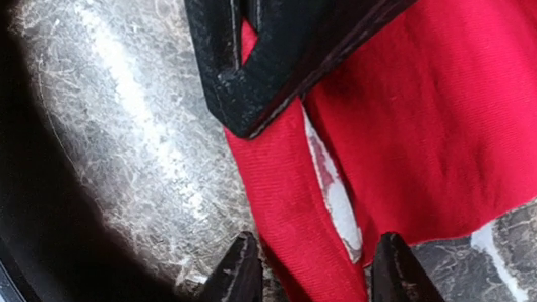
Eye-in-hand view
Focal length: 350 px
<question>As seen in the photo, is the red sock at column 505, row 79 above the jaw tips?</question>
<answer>Yes.</answer>
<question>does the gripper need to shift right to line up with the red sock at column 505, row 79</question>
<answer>Yes.</answer>
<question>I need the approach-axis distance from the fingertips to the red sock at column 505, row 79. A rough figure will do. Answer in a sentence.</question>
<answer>Ignoring sideways offset, the red sock at column 505, row 79 is ahead of the fingertips along the gripper's axis by 4 cm.</answer>
